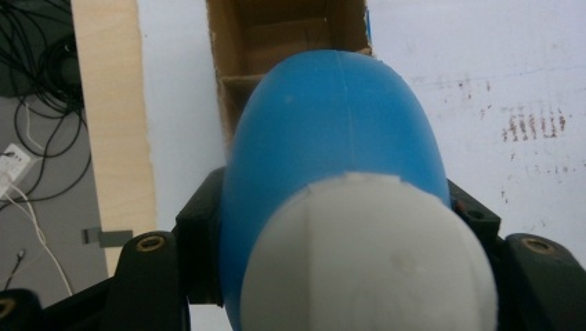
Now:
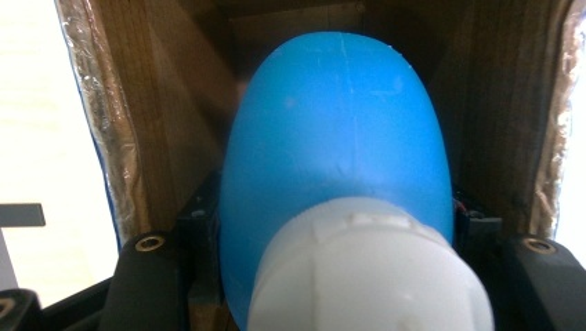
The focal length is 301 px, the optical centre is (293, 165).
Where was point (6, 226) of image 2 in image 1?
[108, 247]
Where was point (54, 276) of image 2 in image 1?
hidden
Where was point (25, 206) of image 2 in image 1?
[122, 232]
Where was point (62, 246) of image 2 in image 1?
hidden
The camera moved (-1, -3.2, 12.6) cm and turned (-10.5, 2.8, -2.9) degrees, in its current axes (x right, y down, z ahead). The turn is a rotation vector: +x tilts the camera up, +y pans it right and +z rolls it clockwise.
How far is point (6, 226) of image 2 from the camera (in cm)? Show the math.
Match in image 1: (108, 247)
Lens distortion: small
With the camera's turn undone = (108, 247) rotated by (10.5, -2.8, 2.9) degrees = (90, 182)
Parallax in x = 90 − 6 = 84 px
Pixels from centre = 90 − 293 = -203 px
Depth = (focal length × move right − pixels from centre × move ahead) / parallax = (301 × (-1) − (-203) × 12.6) / 84 = (-301 − (-2557.8)) / 84 = 2256.8 / 84 = 26.9 cm
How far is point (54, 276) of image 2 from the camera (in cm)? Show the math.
Match in image 1: hidden, so can't triangulate
Depth ≈ 27.3 cm
